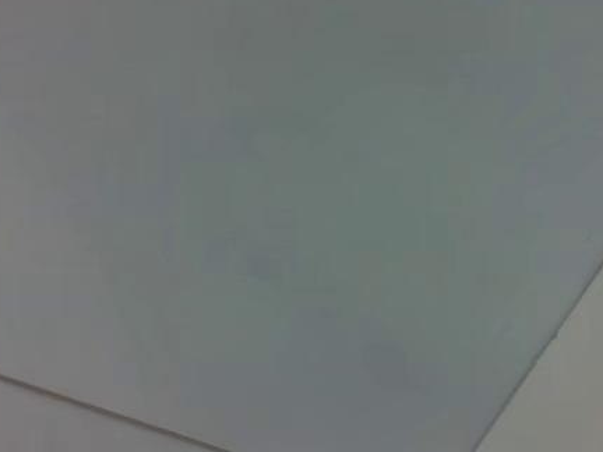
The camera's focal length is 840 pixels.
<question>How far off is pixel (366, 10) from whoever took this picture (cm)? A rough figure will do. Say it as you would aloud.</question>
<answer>thirty-seven centimetres</answer>
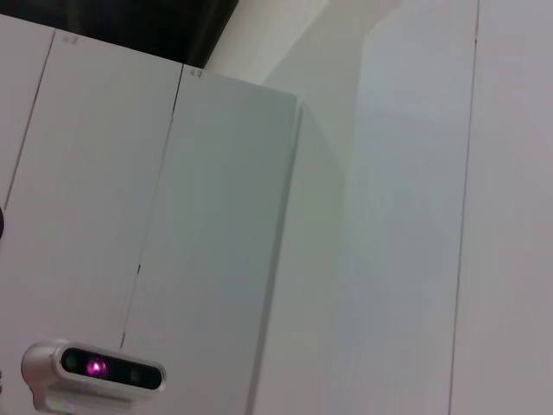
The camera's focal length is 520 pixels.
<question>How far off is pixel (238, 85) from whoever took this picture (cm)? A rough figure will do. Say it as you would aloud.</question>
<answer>one hundred fifty-one centimetres</answer>
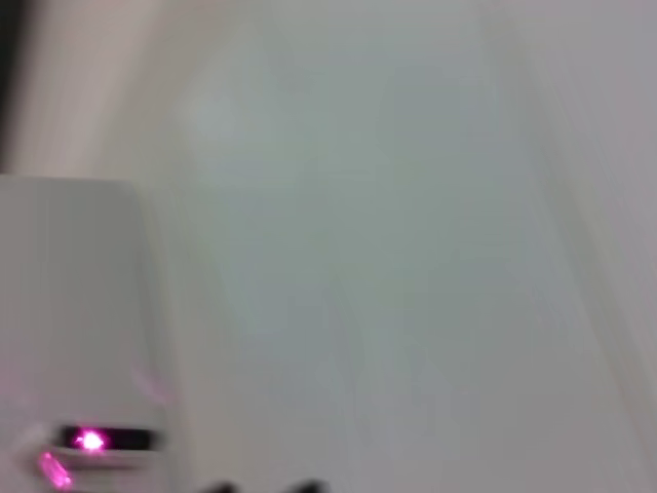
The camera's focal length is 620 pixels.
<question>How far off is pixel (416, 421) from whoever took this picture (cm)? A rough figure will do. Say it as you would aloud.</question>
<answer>sixty-four centimetres</answer>
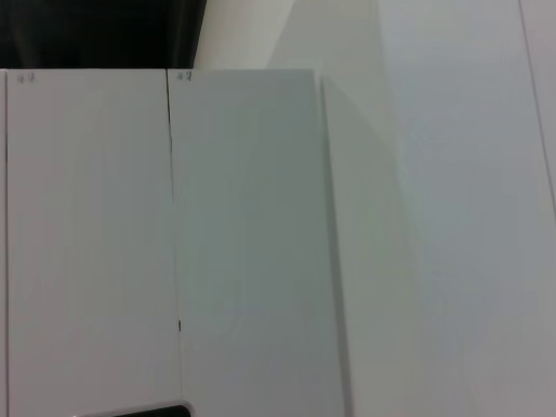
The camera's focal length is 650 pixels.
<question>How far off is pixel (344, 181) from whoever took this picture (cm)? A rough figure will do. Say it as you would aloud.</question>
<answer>one hundred thirty-nine centimetres</answer>
